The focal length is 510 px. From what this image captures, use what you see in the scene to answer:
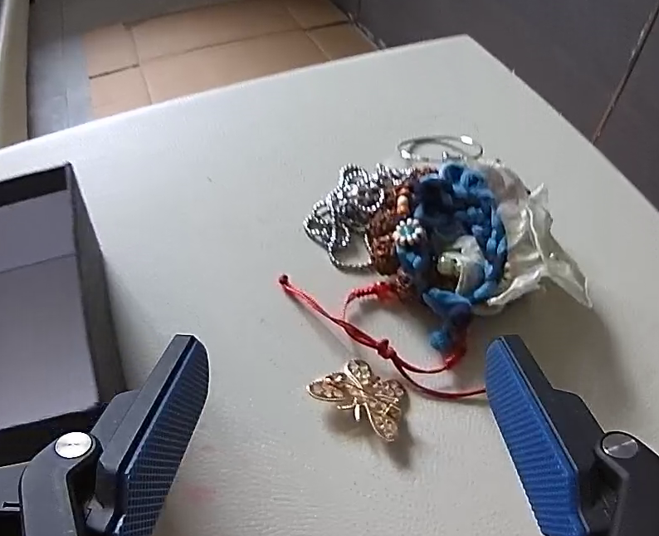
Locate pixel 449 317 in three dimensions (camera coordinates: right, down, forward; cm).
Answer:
(4.9, 2.1, 20.7)

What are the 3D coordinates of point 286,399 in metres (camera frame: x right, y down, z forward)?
(-0.018, 0.055, 0.208)

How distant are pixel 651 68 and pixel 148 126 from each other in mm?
616

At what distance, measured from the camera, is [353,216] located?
0.857 ft

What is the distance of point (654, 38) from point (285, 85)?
51.9cm

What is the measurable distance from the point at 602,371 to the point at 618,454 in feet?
0.578

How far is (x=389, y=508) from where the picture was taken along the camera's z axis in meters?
0.182

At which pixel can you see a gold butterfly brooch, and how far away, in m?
(363, 395), 0.207 m

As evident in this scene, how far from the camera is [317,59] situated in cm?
109.7

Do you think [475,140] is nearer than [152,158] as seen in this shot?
No

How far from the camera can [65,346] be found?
20.5 cm

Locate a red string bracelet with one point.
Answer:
[387,350]

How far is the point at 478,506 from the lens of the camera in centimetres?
18.3

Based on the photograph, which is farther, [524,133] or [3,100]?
[3,100]

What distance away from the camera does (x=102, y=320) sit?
188 millimetres

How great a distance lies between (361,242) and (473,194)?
0.061 metres

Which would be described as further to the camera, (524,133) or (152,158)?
(524,133)

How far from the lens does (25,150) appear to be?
275 mm

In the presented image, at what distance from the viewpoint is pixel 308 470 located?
0.190m

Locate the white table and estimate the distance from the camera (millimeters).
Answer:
(339, 528), 177 millimeters
